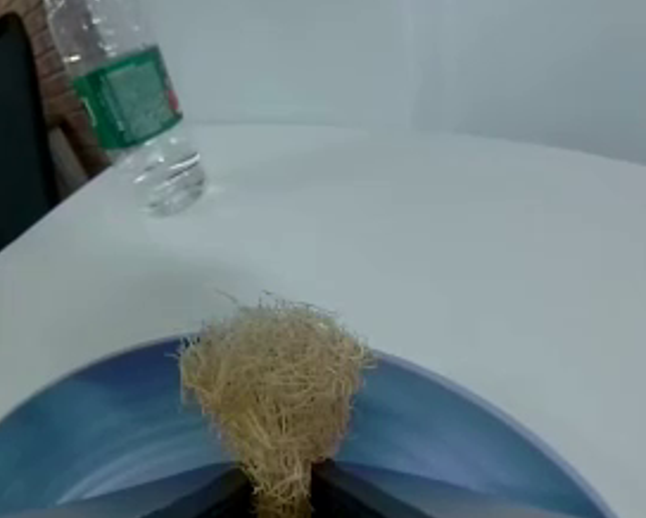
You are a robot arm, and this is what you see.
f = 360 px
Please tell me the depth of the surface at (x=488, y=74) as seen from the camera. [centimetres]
27.4 cm
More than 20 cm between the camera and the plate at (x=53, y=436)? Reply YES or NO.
NO
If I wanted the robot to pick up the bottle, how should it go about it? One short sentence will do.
Grip it gently around the middle so the thin plastic doesn't crumple.
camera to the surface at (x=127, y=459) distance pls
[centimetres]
11.4 cm
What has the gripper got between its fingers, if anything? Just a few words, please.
A clump of thin, tan strands
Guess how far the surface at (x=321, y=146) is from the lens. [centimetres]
30.8 cm
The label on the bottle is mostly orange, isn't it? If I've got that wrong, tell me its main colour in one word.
Green
